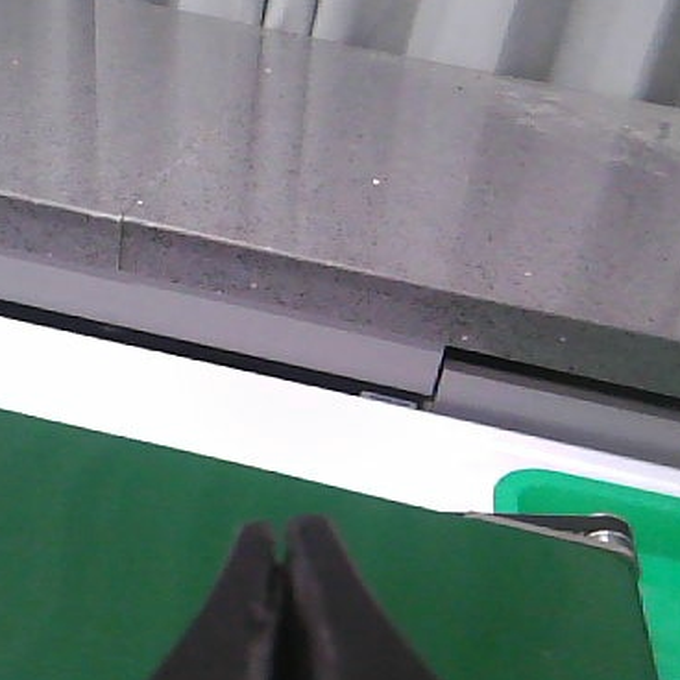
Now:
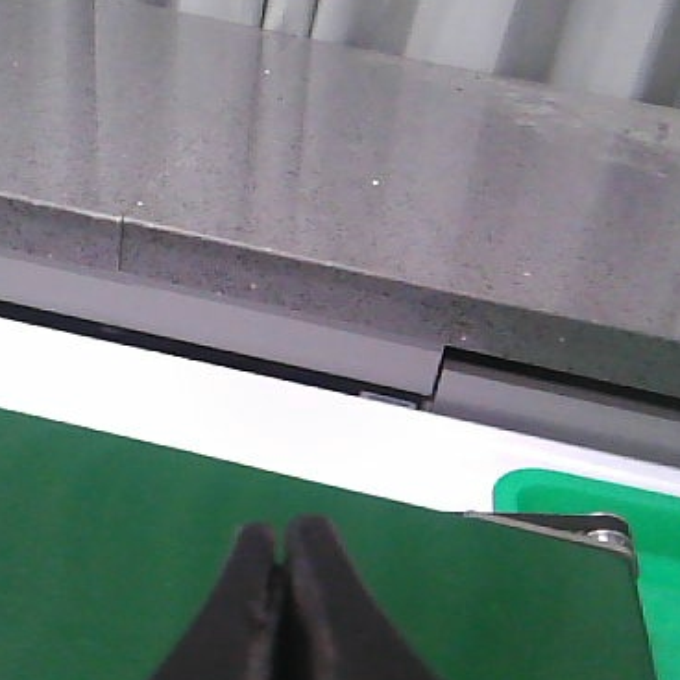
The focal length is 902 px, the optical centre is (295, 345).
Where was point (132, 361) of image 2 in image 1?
[134, 361]
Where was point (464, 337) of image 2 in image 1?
[465, 336]
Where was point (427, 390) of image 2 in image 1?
[428, 390]
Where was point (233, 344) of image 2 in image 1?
[233, 344]
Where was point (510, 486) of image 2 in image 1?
[511, 487]
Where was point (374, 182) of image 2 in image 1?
[374, 181]
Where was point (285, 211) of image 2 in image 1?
[285, 210]
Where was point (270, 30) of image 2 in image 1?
[271, 29]
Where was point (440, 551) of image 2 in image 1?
[441, 552]
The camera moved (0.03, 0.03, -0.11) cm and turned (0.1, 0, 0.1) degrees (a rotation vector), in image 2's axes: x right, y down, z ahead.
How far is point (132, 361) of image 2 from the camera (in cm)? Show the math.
In image 1: (134, 361)
Lens distortion: small
Without the rotation = (134, 361) rotated by (-0.1, 0, -0.1) degrees = (134, 363)
Disparity in x = 134 - 132 = 2 px, too small to triangulate
Depth ≈ 58.1 cm
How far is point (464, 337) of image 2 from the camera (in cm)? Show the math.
In image 1: (465, 336)
Lens distortion: small
Without the rotation = (465, 336) rotated by (-0.1, 0, -0.1) degrees = (465, 337)
Disparity in x = 465 - 464 = 1 px, too small to triangulate
Depth ≈ 54.8 cm
